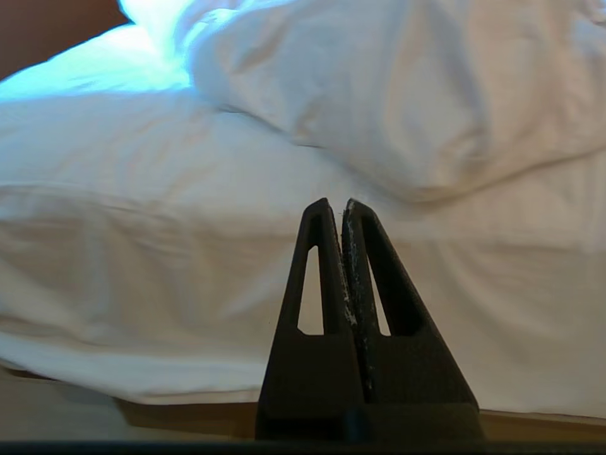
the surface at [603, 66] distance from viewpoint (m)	0.41
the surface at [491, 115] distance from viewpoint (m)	0.30
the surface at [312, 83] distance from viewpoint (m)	0.39
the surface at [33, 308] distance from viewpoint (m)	0.49
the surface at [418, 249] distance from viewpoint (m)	0.37
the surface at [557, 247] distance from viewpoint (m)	0.36
